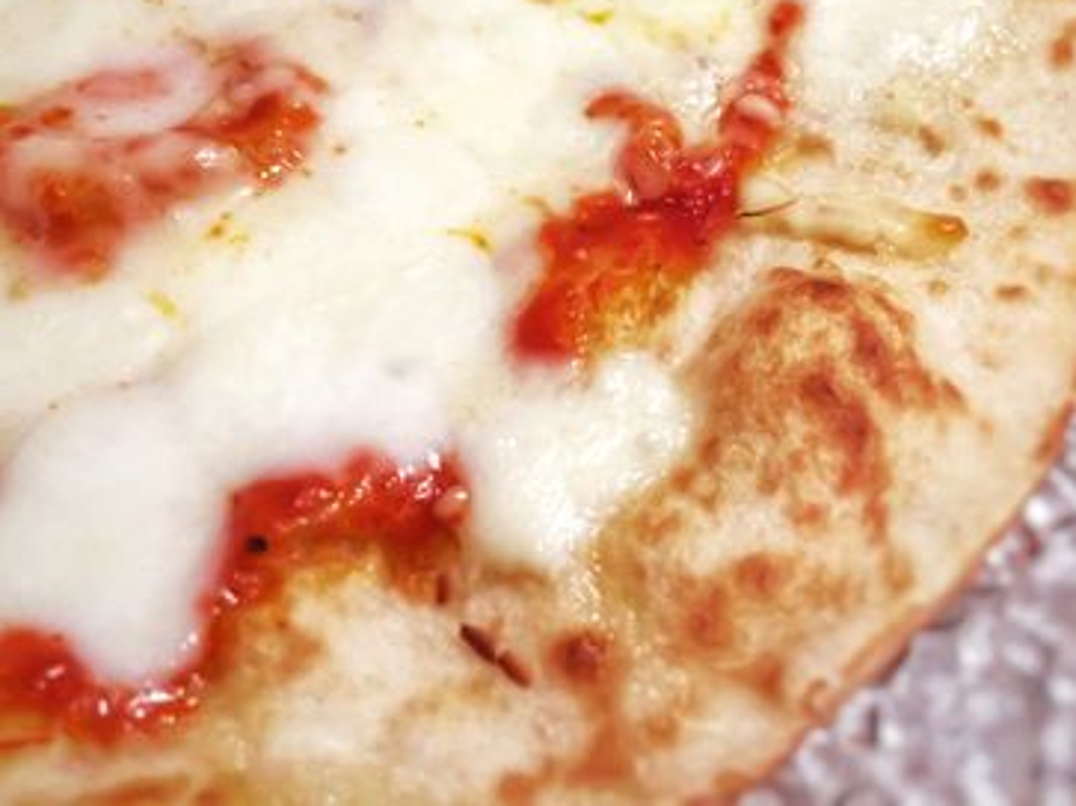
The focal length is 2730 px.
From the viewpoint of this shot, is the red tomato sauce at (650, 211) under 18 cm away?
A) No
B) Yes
A
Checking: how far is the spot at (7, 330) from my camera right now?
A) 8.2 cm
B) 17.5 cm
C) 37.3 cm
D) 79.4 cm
C
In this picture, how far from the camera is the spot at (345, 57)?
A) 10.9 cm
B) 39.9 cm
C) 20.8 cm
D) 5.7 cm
B
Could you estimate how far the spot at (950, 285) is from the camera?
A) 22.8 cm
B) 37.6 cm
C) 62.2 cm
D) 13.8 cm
B
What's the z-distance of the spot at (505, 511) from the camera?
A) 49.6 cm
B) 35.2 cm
B
